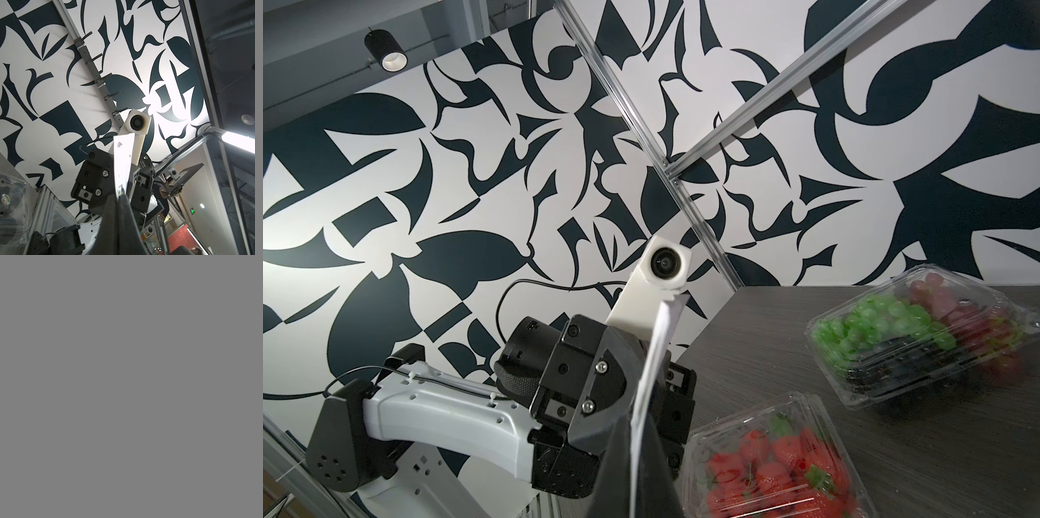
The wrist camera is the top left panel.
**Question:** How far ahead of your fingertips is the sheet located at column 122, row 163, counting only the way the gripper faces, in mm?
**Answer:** It's 14 mm.

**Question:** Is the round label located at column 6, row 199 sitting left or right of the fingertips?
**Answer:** Left, as far as I can tell.

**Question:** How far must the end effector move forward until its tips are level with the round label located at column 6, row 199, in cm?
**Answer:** About 15.8 cm.

